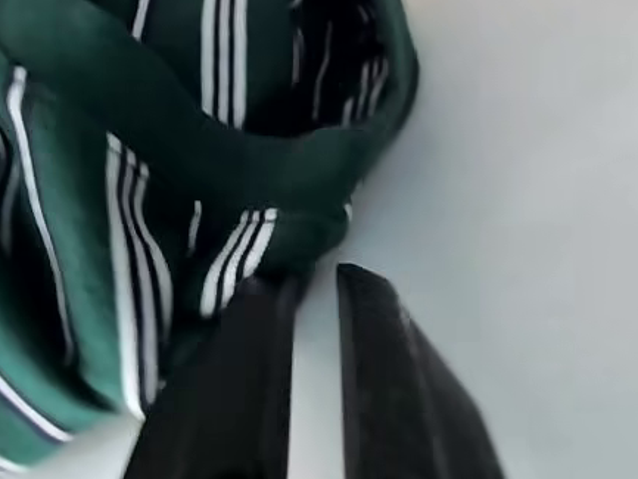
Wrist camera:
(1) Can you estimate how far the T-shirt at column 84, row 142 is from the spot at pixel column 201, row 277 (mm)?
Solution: 34 mm.
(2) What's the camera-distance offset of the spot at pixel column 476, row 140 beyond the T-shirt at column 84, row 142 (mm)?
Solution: 56 mm.
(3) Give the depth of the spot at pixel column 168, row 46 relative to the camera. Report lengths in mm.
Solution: 99 mm.
